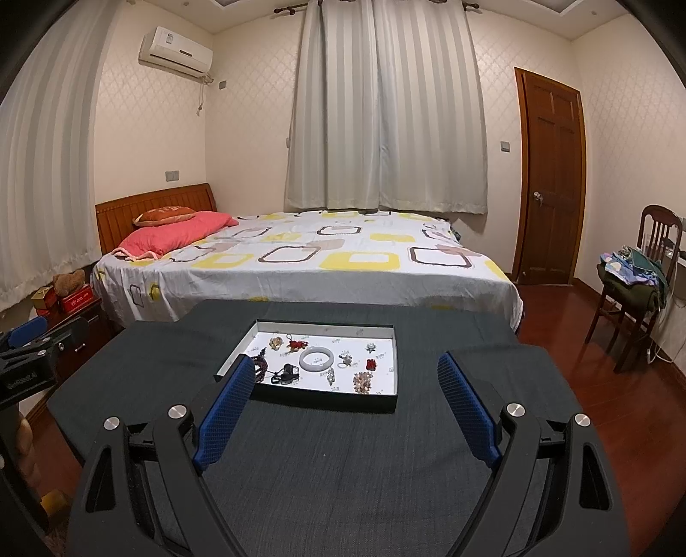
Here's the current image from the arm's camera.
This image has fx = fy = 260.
Depth estimate for the bed located at column 300, row 266, please. In meters, please. Roughly is fine. Leave out the unit. Answer: 0.86
Guess how far the dark worktop located at column 343, row 463 is from the lens. In meters, please. Roughly is fine. Leave out the unit. Answer: 0.30
camera to the jewelry tray located at column 388, row 364 distance pls
In meters, please. Roughly is fine. Leave out the unit. Answer: 0.49
Which would the camera see as farther away: pixel column 514, row 137 or pixel column 532, row 384? Answer: pixel column 514, row 137
How far are the dark worktop located at column 343, row 463 and the jewelry tray located at column 388, row 364 from each other in meters? Roughly is fine. Leave out the unit. Answer: 0.23
Which of these two is further from the camera: pixel column 537, row 126, pixel column 364, row 305? Answer: pixel column 537, row 126
